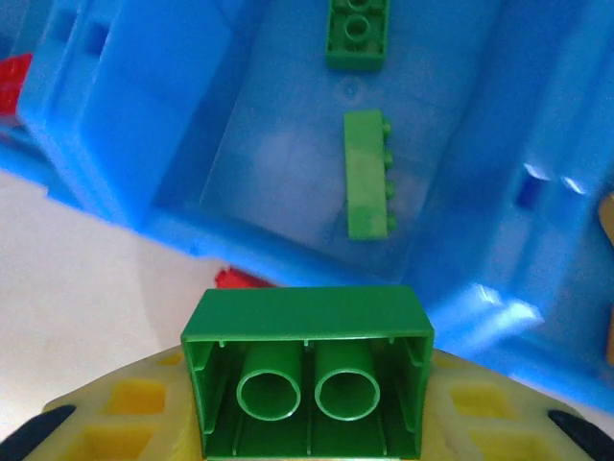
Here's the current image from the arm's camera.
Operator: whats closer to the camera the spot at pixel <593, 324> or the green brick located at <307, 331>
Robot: Looks like the green brick located at <307, 331>.
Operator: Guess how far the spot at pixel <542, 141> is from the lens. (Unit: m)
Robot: It's roughly 0.11 meters from the lens.
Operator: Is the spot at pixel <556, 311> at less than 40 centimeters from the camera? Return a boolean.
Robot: True
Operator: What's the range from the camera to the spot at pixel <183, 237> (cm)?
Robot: Estimated at 17 centimeters.
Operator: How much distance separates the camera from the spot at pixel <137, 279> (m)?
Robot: About 0.24 meters from the camera.
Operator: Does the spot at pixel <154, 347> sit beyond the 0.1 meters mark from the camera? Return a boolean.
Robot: True
